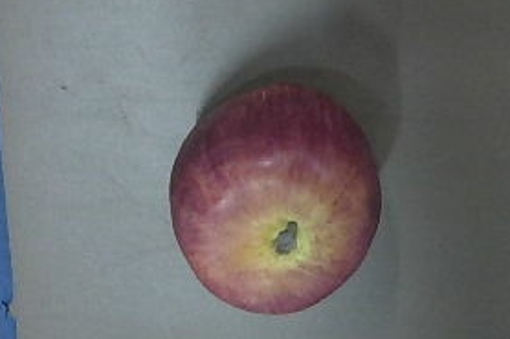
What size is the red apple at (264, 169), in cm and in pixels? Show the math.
Actual span: about 7.7 cm
Edge pixels: (240, 95), (310, 304)
Apparent span = sqrt((310 - 240)^2 + (304 - 95)^2) = 220 px
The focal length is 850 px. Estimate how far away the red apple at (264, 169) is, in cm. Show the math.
Distance from the camera = focal length * actual span / apparent span = 850 * 7.7 / 220 = 29.8 cm
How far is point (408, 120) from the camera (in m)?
0.338
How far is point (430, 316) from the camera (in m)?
0.366
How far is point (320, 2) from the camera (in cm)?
32.3
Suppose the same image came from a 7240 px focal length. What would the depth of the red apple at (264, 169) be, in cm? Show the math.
Distance from the camera = focal length * actual span / apparent span = 7240 * 7.7 / 220 = 253.4 cm
